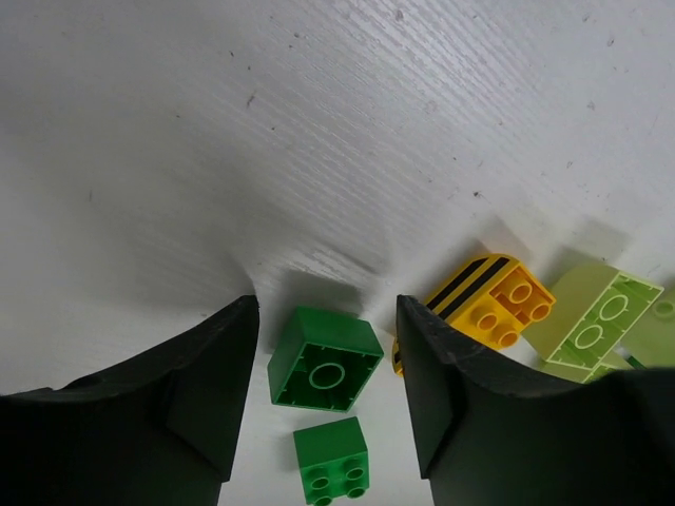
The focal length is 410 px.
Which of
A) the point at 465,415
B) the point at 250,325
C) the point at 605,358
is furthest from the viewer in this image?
the point at 605,358

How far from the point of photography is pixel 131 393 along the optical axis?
0.213 feet

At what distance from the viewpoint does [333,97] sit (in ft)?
0.393

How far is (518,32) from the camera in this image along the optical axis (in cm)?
12.3

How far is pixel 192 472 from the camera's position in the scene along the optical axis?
88 mm

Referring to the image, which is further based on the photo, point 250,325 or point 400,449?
point 400,449

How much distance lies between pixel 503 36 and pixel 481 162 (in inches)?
1.54

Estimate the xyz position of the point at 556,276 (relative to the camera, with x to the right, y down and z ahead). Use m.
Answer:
(0.095, 0.008, 0.181)

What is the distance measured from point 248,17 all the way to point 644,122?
0.144 m

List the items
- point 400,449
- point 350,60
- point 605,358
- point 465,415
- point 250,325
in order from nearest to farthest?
1. point 465,415
2. point 350,60
3. point 250,325
4. point 605,358
5. point 400,449

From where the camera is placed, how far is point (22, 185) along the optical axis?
0.111 metres

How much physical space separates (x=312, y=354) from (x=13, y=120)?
110 millimetres

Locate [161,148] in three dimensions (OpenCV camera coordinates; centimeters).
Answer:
(-5.0, -3.1, 11.5)

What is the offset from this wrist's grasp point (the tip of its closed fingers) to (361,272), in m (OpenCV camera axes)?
(0.014, -0.011, 0.004)

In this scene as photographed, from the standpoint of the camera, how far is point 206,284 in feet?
0.461

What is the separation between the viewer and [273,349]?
0.534 feet

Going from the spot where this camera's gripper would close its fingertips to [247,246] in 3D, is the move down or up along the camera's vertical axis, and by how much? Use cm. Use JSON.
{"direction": "up", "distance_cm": 2.0}

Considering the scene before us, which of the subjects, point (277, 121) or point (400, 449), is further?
point (400, 449)

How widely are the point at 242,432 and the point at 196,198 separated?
113 mm

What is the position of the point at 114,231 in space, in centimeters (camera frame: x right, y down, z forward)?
(-6.8, -0.8, 12.4)

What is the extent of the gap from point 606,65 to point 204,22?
5.00 inches

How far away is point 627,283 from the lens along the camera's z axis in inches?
6.57

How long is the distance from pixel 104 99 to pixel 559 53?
135 mm

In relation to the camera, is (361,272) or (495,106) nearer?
(495,106)

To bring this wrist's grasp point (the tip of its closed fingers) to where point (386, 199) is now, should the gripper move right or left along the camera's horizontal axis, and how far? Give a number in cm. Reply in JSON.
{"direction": "right", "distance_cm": 2.2}

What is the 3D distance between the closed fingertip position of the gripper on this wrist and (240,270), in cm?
3.2

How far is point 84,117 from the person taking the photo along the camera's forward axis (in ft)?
0.350
